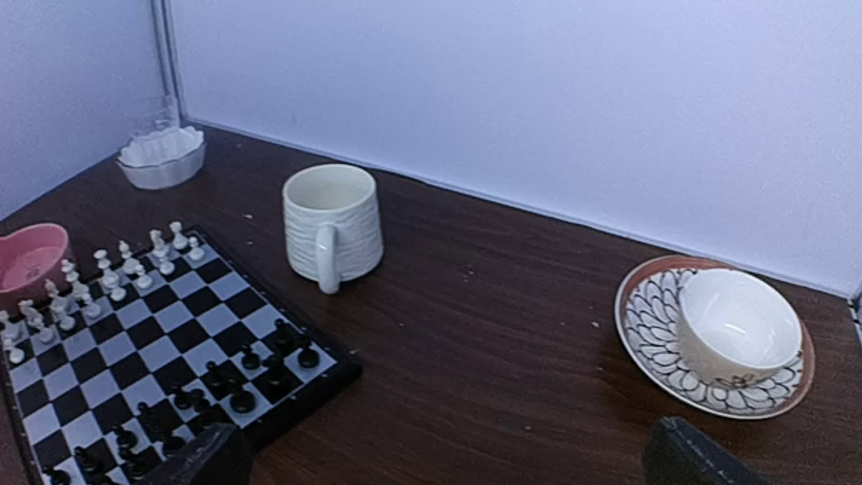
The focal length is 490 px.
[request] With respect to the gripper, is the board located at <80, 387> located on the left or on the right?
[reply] Left
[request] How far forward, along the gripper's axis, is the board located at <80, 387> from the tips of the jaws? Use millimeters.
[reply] 153 millimeters
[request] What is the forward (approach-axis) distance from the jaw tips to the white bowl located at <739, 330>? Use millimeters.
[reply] 232 millimeters
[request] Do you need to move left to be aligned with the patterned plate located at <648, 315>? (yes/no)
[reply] No
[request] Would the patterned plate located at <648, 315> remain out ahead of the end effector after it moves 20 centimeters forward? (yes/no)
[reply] Yes
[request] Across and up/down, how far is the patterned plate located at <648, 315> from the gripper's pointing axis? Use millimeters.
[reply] Right: 196 millimeters, down: 185 millimeters
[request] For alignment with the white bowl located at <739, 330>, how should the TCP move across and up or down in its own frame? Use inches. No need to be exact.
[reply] Right: 11 inches, down: 7 inches
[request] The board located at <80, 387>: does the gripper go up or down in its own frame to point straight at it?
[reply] Down
